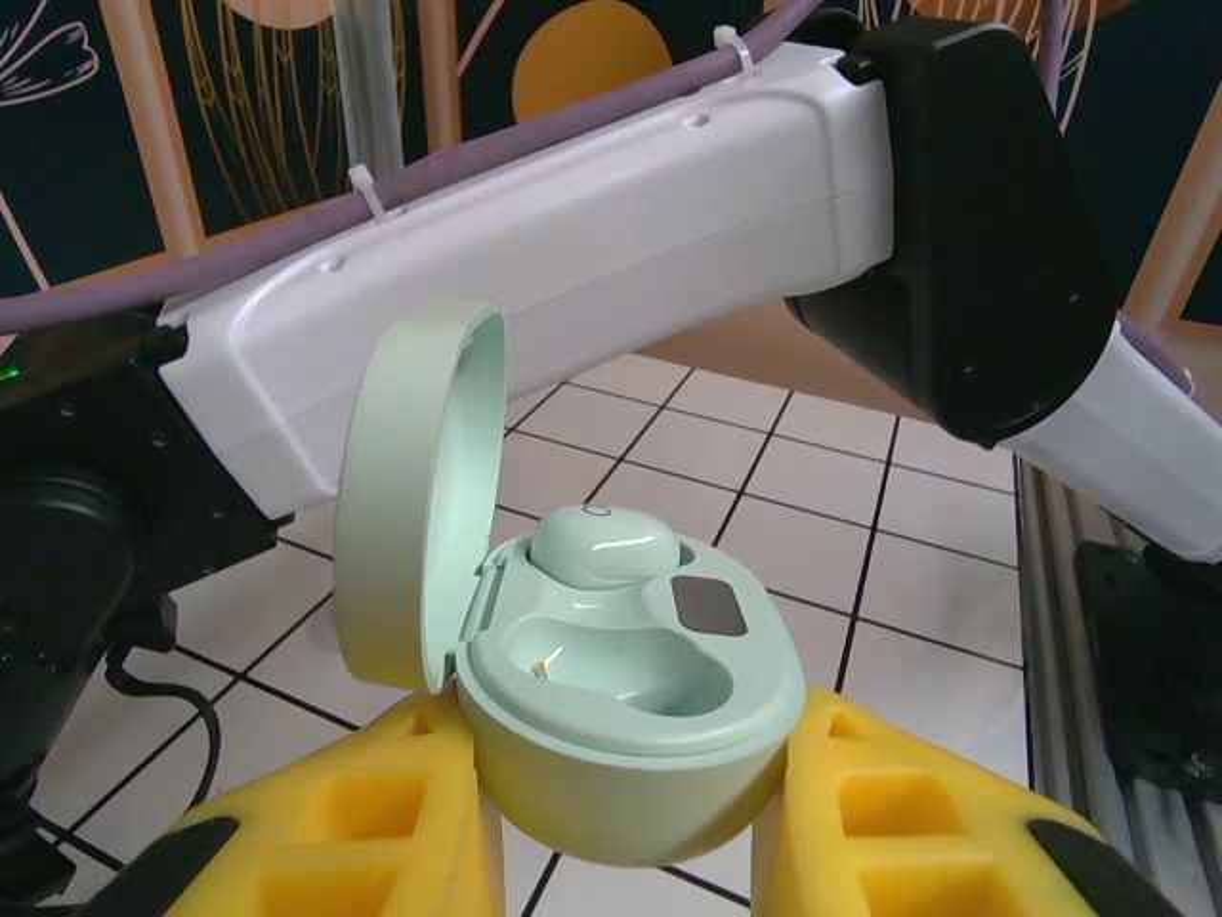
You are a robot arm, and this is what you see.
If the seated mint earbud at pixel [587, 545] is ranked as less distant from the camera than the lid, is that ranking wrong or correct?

wrong

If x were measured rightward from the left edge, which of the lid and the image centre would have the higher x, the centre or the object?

the centre

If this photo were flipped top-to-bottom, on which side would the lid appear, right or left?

left

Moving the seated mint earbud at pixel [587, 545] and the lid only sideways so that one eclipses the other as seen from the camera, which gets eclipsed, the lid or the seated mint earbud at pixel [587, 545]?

the seated mint earbud

